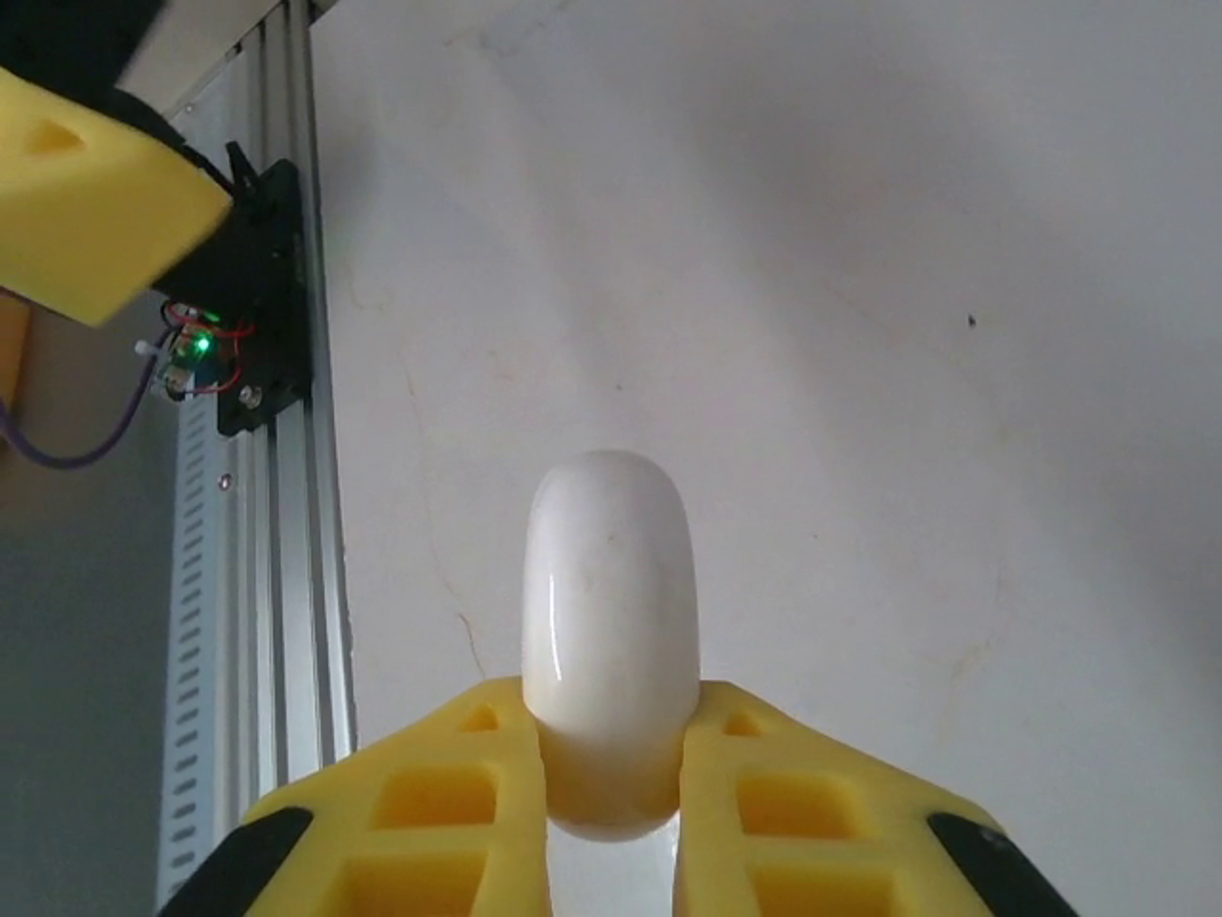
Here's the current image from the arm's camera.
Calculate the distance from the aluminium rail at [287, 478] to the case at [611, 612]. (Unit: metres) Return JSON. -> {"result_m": 0.366}
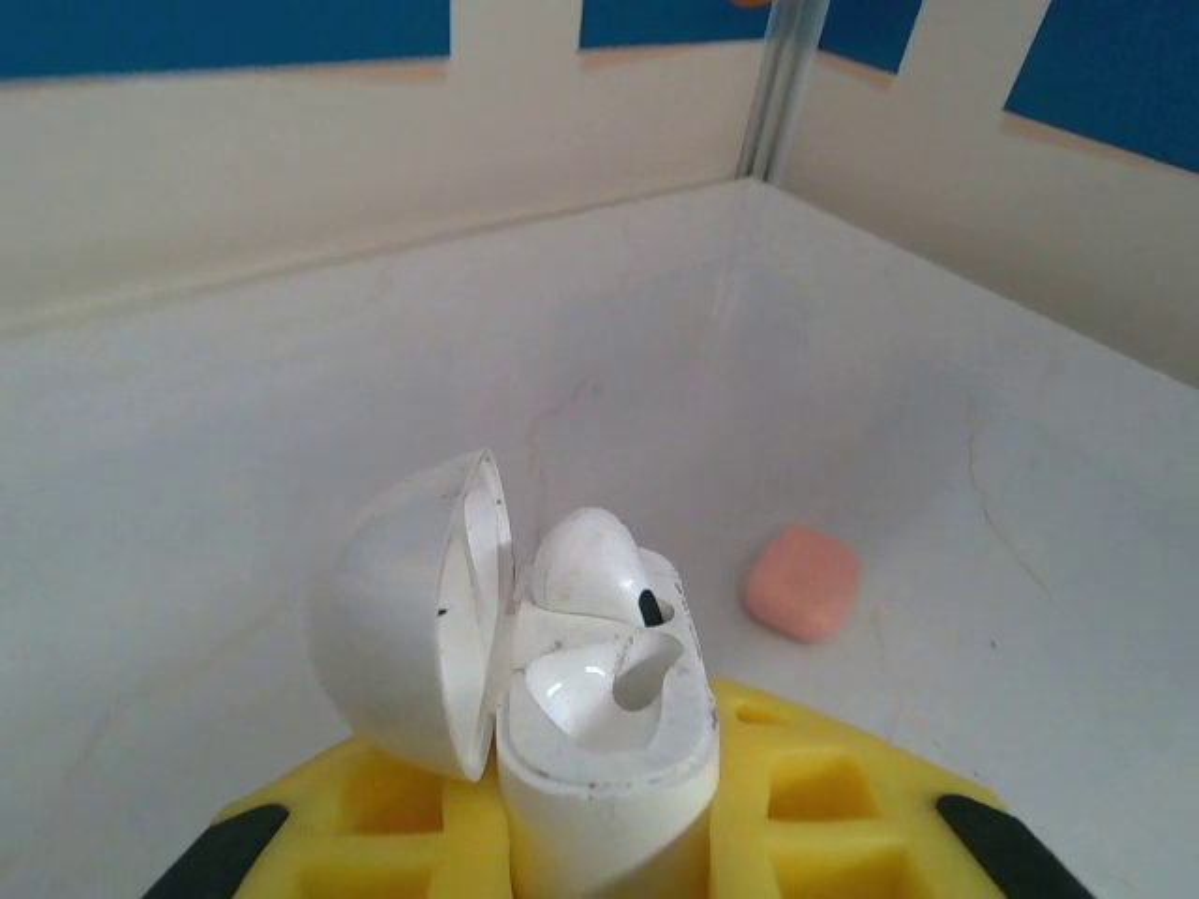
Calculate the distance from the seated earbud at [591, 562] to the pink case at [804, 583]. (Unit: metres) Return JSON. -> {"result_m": 0.278}
